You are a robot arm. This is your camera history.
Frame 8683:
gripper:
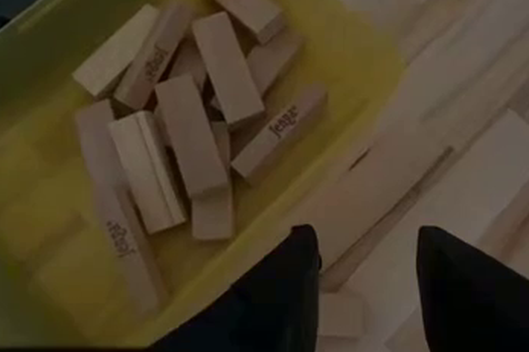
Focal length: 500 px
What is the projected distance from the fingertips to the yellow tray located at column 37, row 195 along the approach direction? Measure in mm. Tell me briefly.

Roughly 196 millimeters.

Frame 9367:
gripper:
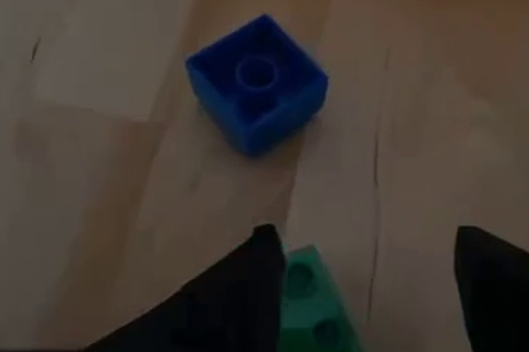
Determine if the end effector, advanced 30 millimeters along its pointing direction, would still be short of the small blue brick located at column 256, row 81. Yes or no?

yes

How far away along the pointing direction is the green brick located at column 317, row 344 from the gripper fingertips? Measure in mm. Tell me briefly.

10 millimeters in the pointing direction.

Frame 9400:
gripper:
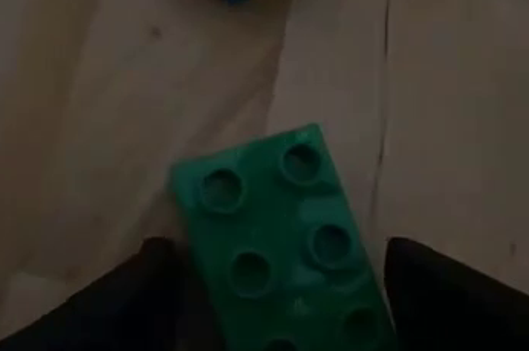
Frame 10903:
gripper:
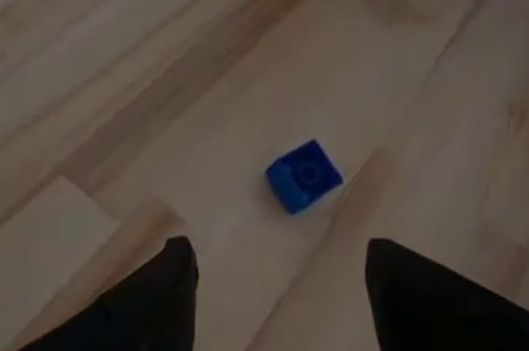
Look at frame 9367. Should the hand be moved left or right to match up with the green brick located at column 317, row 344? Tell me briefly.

Should be left.

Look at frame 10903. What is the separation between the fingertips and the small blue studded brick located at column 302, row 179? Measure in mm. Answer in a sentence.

I estimate 182 millimeters.

